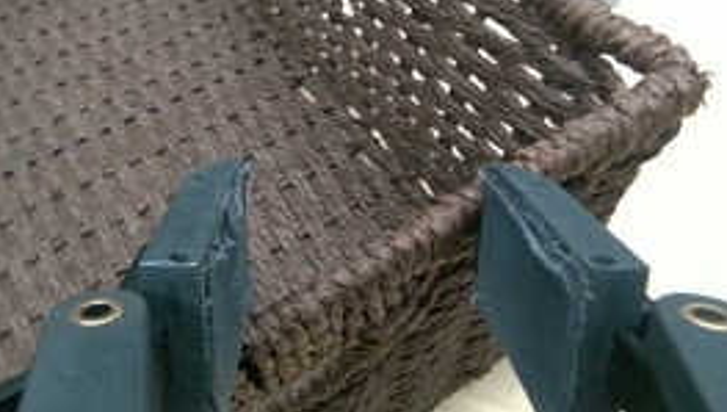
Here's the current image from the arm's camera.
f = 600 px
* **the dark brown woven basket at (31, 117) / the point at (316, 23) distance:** 14.8 cm
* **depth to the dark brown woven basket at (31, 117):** 28.0 cm
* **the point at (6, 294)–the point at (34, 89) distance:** 11.9 cm
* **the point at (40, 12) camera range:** 32.6 cm
